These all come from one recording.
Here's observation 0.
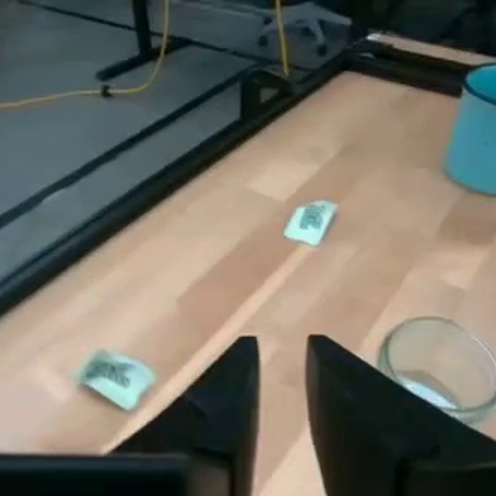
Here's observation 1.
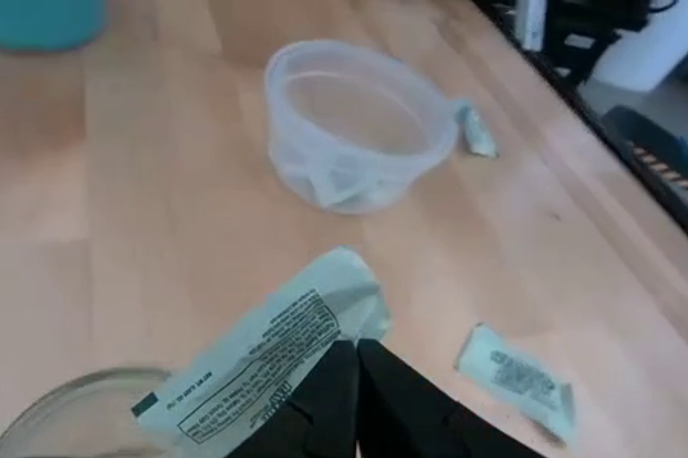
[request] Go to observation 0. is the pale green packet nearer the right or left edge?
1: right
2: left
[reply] 2: left
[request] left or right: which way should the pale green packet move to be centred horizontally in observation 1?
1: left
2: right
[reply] 1: left
